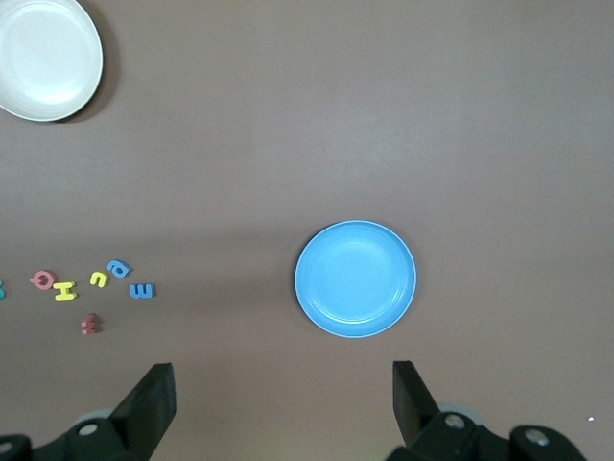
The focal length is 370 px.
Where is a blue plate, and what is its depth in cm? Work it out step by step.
Location: (355, 279)
Opposite edges: (295, 279), (415, 279)
Span in pixels = 415 - 295 = 120 px
Real span ~ 19.6 cm
Depth = focal length * real span / span in pixels = 370 * 19.6 / 120 = 60.4 cm
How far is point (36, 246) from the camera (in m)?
0.617
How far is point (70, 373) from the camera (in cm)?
64.8
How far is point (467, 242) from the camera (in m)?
0.620
